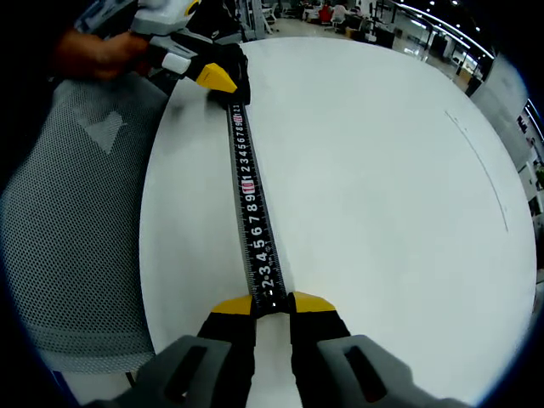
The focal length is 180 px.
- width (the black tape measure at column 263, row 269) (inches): 0.9
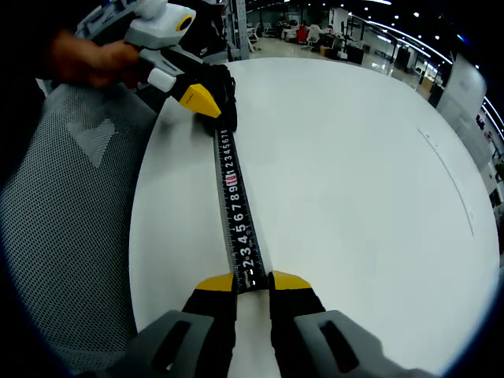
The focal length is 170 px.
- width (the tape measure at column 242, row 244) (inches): 1.0
